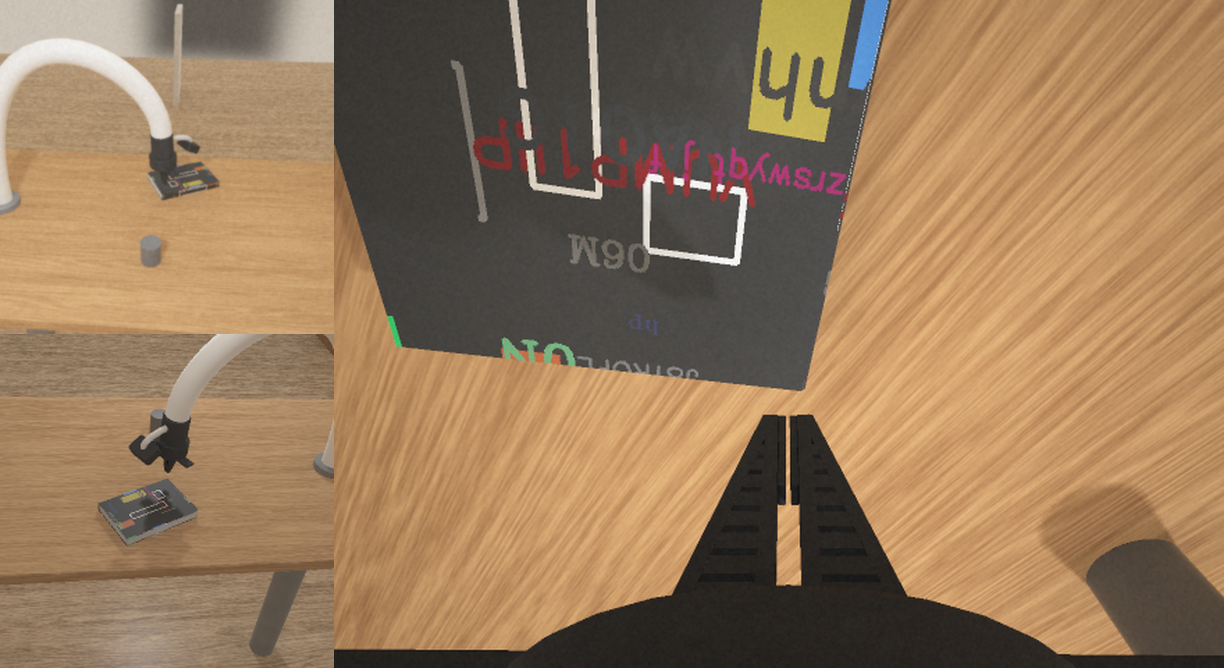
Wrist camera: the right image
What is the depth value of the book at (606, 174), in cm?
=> 10.8 cm
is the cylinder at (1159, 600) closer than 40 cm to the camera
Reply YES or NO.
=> YES
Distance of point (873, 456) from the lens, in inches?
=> 7.3 in
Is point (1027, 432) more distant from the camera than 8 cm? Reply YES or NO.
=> YES
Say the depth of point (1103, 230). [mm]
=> 140 mm
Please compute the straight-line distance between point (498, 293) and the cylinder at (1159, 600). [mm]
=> 295 mm
